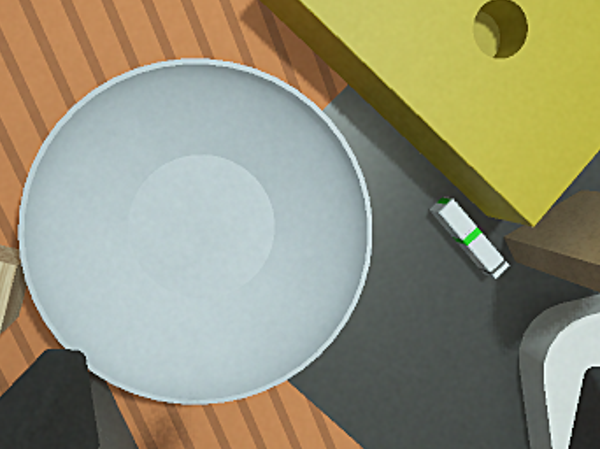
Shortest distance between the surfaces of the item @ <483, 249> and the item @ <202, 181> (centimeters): 5.6
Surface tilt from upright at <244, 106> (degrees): 47
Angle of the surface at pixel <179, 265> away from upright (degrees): 90
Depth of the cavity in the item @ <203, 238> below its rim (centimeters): 4.5
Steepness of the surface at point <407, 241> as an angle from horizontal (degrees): 0
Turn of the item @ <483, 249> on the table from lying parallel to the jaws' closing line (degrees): 47
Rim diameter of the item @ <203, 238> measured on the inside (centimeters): 17.5
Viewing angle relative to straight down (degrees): 11
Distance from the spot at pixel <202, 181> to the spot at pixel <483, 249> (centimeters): 17.4
